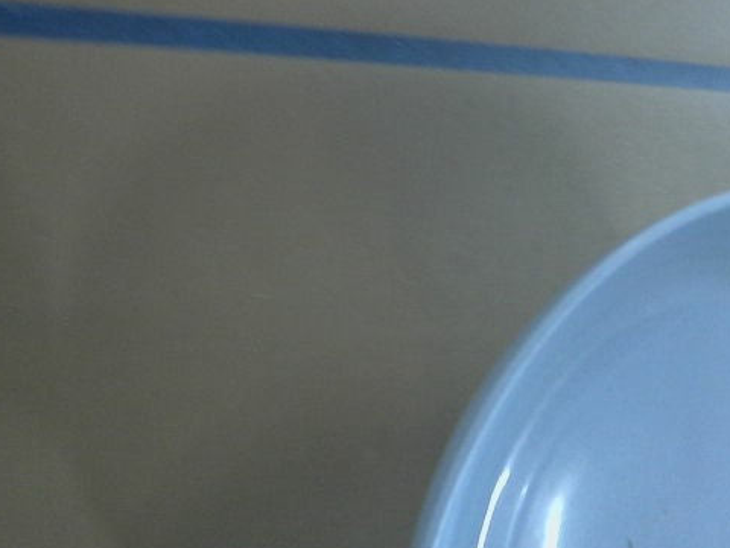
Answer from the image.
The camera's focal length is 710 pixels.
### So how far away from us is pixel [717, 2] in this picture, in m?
roughly 0.293 meters

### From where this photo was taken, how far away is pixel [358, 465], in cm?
roughly 24.1 centimeters

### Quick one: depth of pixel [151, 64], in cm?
roughly 21.3 centimeters

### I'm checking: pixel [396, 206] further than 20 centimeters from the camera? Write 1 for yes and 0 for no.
1

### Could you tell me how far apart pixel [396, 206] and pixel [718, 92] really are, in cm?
roughly 15.3 centimeters

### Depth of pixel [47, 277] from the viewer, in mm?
roughly 204 millimeters

